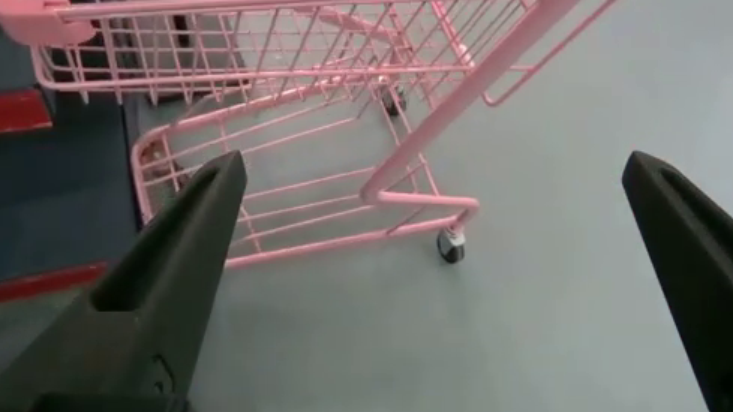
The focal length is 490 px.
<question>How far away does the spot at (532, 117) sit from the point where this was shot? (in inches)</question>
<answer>roughly 48.6 in</answer>
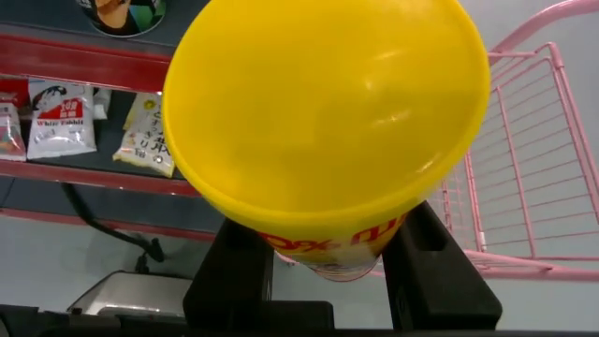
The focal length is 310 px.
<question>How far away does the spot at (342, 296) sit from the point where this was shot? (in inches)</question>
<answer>roughly 42.3 in</answer>
